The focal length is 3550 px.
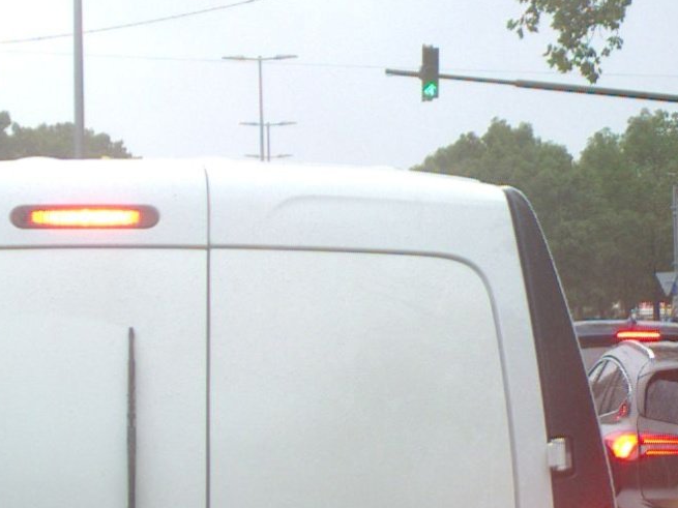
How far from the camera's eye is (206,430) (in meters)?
5.48

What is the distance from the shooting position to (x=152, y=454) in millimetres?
5492

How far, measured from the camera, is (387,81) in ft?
18.1

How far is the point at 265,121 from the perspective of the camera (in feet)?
18.3

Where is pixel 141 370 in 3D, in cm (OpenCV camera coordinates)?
(-31, 18, 551)

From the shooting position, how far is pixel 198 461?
18.0ft

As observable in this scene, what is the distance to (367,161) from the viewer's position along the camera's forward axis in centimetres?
556

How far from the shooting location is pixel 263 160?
557 cm

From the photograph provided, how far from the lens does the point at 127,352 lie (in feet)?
18.1

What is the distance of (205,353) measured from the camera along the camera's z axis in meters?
5.51
